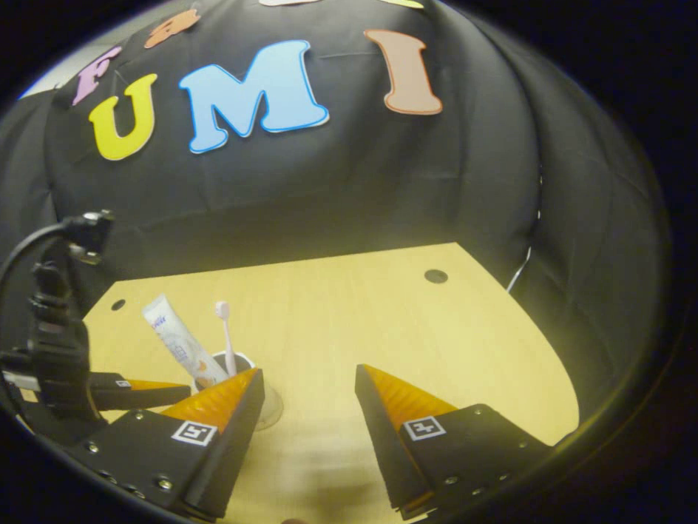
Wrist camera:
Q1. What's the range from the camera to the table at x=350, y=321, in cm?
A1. 40.0 centimeters

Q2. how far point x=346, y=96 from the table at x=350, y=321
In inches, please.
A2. 20.1 inches

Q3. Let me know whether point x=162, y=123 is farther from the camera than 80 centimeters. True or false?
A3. false

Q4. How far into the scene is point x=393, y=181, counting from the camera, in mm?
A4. 506 millimeters

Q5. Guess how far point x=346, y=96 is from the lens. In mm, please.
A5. 391 millimeters

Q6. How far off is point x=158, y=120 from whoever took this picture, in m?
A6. 0.373 meters

